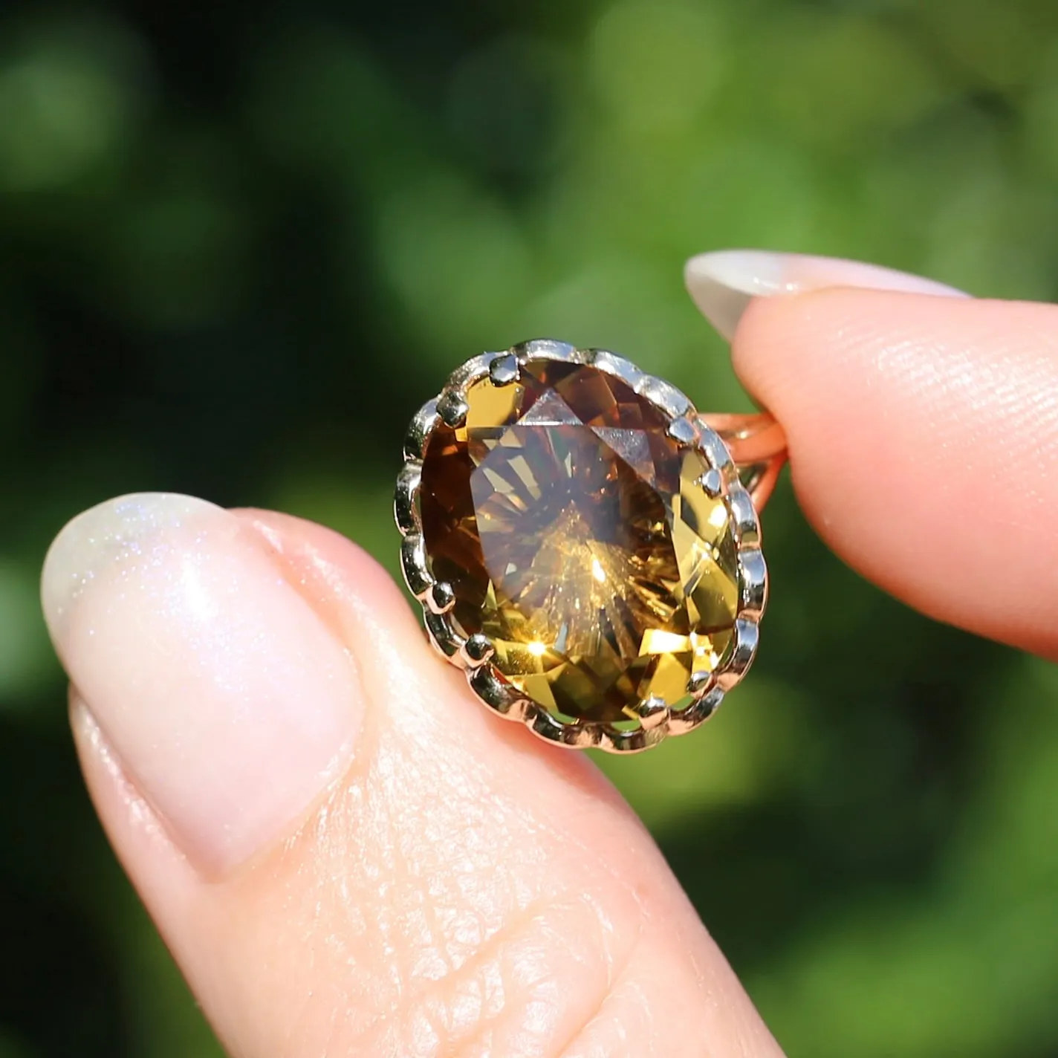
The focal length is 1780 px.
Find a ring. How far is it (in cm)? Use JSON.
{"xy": [585, 543], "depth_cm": 7.5}
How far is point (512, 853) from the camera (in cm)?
7.4
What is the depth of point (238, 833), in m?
0.074
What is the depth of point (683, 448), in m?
0.075
